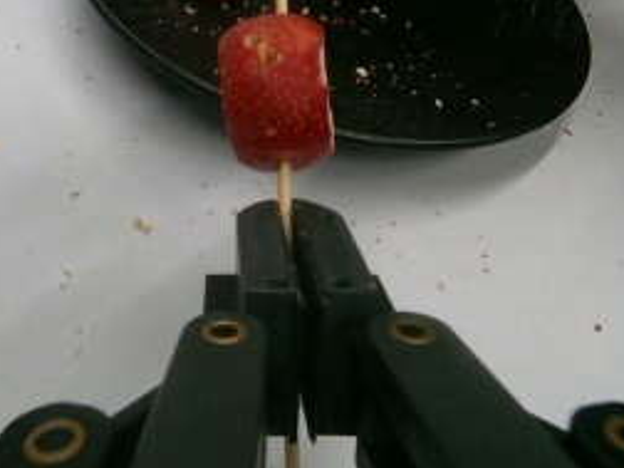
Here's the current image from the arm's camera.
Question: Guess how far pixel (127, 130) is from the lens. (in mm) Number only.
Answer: 167

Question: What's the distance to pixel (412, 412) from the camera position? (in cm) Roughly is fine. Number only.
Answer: 6

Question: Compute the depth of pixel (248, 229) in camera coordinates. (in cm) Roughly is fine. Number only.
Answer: 10

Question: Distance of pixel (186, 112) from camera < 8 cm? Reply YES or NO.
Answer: NO

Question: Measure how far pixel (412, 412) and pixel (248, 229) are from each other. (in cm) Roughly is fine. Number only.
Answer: 5

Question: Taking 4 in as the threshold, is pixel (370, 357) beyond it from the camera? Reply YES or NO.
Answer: NO

